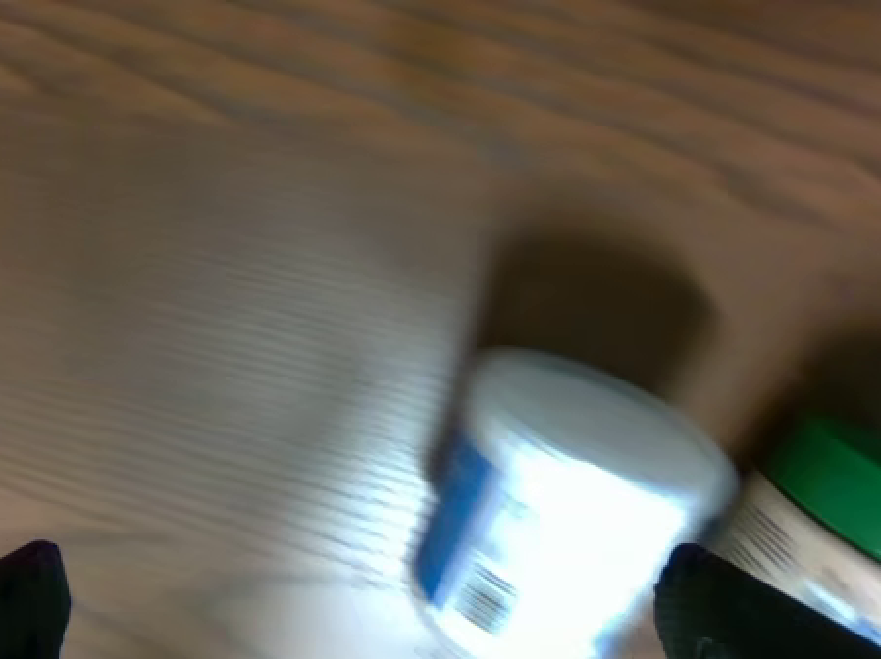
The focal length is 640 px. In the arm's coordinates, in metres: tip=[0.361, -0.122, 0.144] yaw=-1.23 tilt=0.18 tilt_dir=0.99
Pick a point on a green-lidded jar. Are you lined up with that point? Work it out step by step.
Green-lidded jar: at (850, 530)
Going straight down, the gripper lands at: (398, 318)
Offset right in the image: about 0.136 m
Offset up in the image: about -0.043 m
Image right, in the arm's axes = (cos(yaw), sin(yaw)) = (cos(-1.23), sin(-1.23)) = (0.334, -0.942)
Image up, in the arm's axes = (-sin(yaw), cos(yaw)) = (0.942, 0.334)
Move = offset right * image right + offset up * image up = 0.136 * (0.334, -0.942) + (-0.043) * (0.942, 0.334) = (0.005, -0.142) m
Target = tip + move = (0.361, -0.122) + (0.005, -0.142) = (0.366, -0.264) m
Length of the move = sqrt(0.005^2 + (-0.142)^2) = 0.142 m
Lined up (within 0.02 m)? 0.142 >= 0.02, so no
